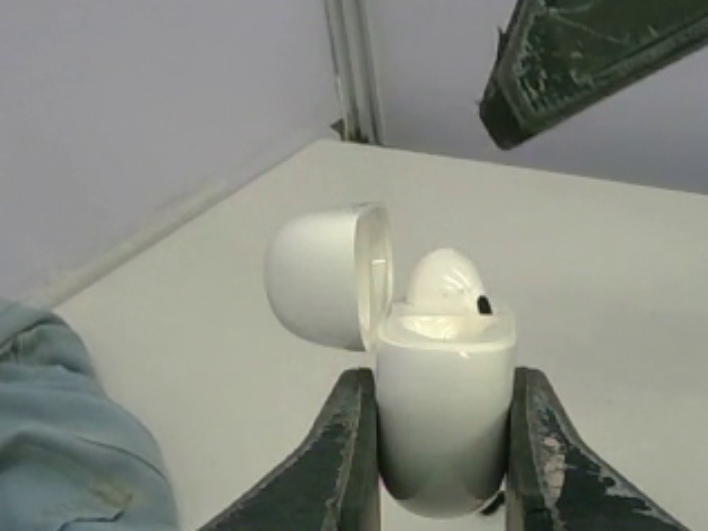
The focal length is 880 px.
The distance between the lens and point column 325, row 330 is 13 cm.
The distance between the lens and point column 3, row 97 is 67 cm.
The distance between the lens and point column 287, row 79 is 93 cm.
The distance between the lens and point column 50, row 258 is 73 cm.
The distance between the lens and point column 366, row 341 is 13 cm.
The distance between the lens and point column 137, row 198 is 79 cm.
